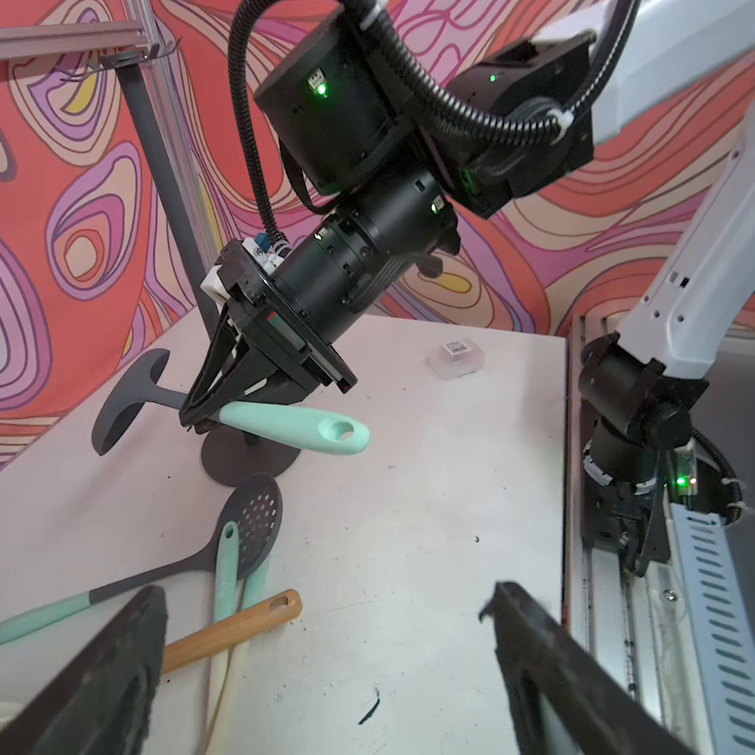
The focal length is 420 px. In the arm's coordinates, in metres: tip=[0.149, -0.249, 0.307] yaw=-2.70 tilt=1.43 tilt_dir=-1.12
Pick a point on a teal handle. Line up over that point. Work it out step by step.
Teal handle: pixel (306, 428)
Spot straight below the gripper: below the picture
Error right in the picture ≈ -0.015 m
Error up in the picture ≈ 0.107 m
Picture right, in the arm's axes = (cos(yaw), sin(yaw)) = (cos(-2.70), sin(-2.70)) = (-0.904, -0.427)
Picture up, in the arm's axes = (-sin(yaw), cos(yaw)) = (0.427, -0.904)
Move = error right * picture right + error up * picture up = -0.015 * (-0.904, -0.427) + 0.107 * (0.427, -0.904) = (0.059, -0.090) m
Goal = tip + move = (0.149, -0.249) + (0.059, -0.090) = (0.208, -0.339) m
Length of the move = sqrt(0.059^2 + (-0.090)^2) = 0.108 m
Lined up already (within 0.02 m)? 0.108 >= 0.02, so no
